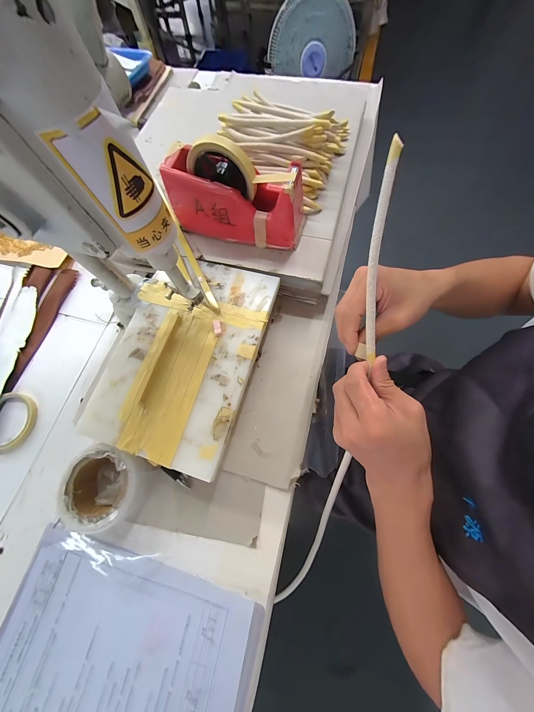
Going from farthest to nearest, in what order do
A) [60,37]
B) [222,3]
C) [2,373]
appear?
[222,3]
[2,373]
[60,37]

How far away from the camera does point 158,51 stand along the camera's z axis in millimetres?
1321

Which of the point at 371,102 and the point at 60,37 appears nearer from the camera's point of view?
the point at 60,37

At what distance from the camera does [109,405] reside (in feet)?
1.041

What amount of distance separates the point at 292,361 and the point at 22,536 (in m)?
0.452

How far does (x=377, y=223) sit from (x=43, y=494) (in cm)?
55.1

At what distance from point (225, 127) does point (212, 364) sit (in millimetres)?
412

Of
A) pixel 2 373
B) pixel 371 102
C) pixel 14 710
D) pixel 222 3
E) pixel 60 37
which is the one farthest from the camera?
pixel 222 3

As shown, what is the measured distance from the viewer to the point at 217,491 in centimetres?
33.2

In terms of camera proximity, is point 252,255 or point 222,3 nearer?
point 252,255

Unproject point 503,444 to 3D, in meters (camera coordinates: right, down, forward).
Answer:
(0.213, 0.080, 0.211)

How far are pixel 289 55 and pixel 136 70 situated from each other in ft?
3.080

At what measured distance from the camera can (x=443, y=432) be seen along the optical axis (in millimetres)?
270

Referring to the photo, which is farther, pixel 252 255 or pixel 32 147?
pixel 252 255

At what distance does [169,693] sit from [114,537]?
6.88 inches

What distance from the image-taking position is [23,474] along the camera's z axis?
35.4cm

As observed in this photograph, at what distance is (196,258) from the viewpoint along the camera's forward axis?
1.250 feet

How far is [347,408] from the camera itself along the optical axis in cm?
22.3

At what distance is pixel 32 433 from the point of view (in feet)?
1.220

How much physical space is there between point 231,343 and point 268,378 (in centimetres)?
8.4

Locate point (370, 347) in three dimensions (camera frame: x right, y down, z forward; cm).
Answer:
(11.0, -1.0, 24.9)

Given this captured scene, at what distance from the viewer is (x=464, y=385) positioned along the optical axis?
0.268m

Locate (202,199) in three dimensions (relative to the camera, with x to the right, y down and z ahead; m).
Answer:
(-0.091, -0.222, 0.333)
